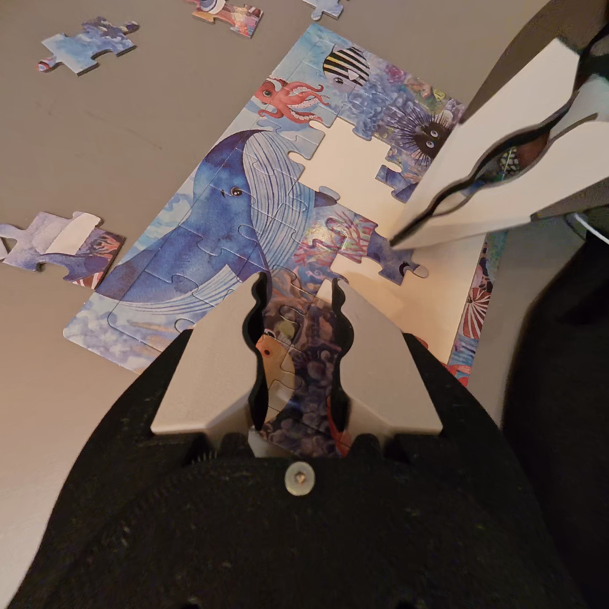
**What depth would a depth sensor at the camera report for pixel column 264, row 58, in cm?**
20.0

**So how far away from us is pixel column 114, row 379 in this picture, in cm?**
13.0

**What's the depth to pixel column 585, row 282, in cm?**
17.8

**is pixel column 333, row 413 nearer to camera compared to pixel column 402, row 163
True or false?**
True

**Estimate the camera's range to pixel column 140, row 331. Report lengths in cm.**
13.7

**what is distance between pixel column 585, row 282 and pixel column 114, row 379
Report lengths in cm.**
30.1

